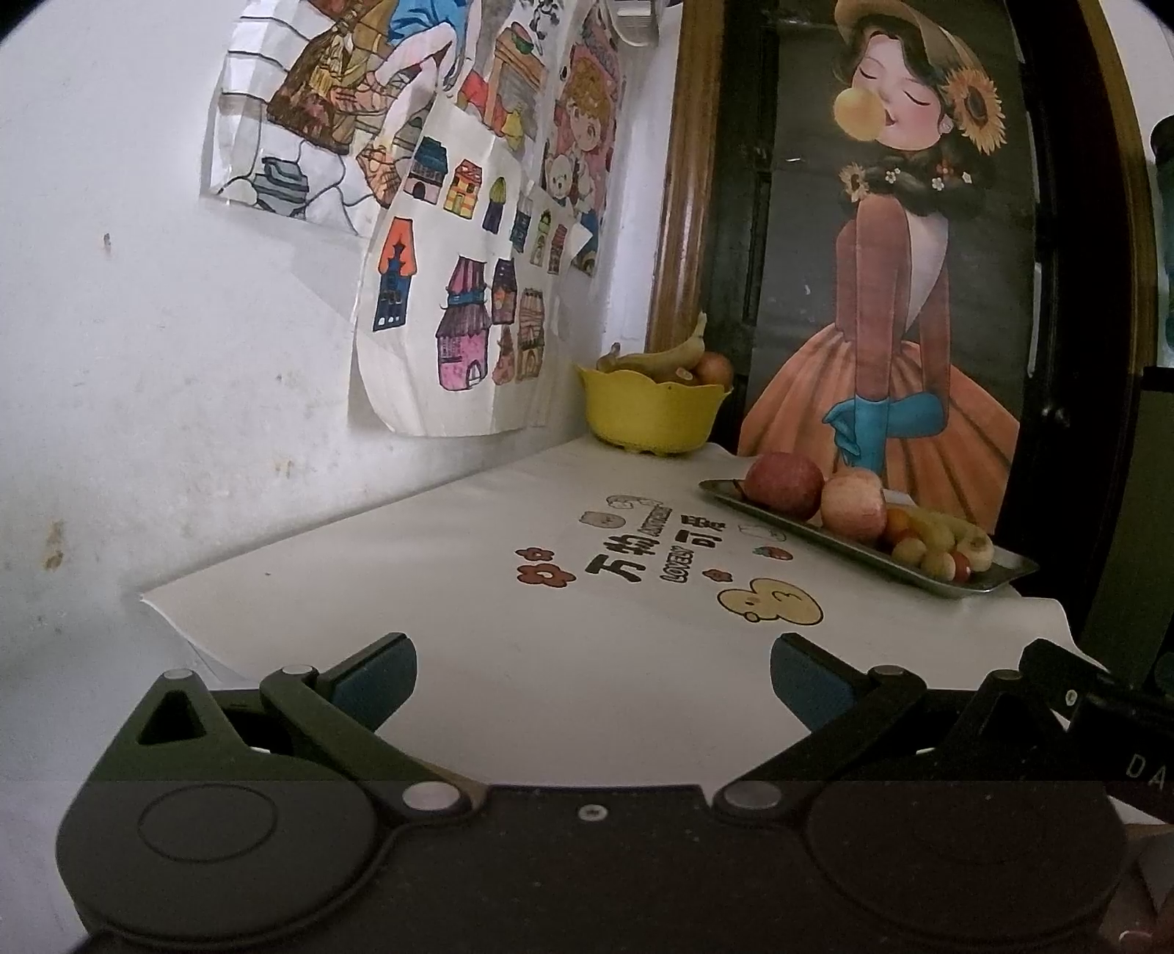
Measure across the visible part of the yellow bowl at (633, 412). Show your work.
Physical size ≈ 16.9 cm
Edges: (586, 403), (712, 424)
Size in the image = √((712 - 586)² + (424 - 403)²) = 128 px
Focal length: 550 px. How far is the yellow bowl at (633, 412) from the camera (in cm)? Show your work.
Depth = focal length · physical size / size in the image = 550 · 16.9 / 128 = 72.6 cm
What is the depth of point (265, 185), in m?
0.21
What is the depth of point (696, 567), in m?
0.34
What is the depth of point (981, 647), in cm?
25.4
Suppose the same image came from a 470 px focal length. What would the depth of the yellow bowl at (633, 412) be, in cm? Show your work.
Depth = focal length · physical size / size in the image = 470 · 16.9 / 128 = 62.1 cm
